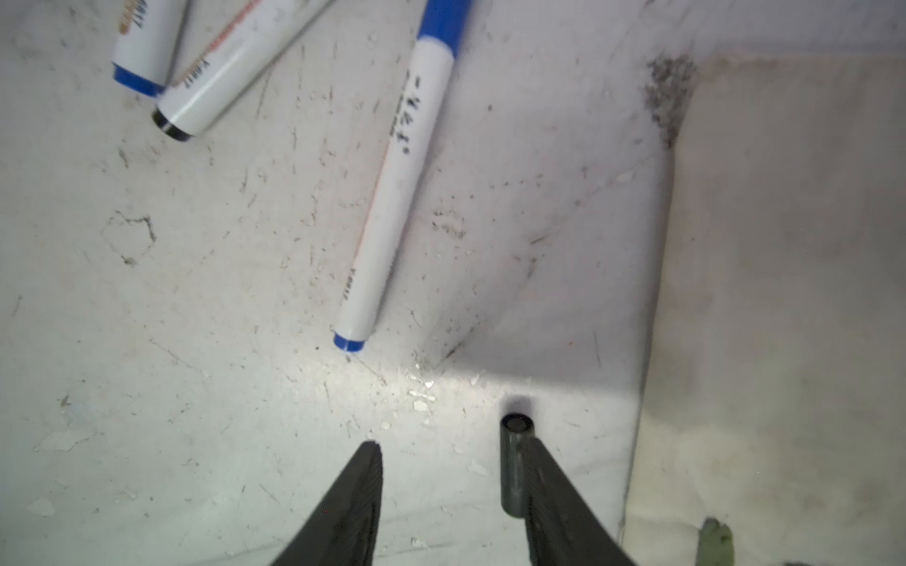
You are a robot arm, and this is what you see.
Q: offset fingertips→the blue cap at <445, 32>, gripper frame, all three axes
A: right: 1 mm, up: 106 mm and forward: 60 mm
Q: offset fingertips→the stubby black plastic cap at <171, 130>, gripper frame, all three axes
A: left: 96 mm, up: 79 mm and forward: 61 mm
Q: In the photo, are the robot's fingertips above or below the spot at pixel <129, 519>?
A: above
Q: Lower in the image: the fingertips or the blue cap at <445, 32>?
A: the fingertips
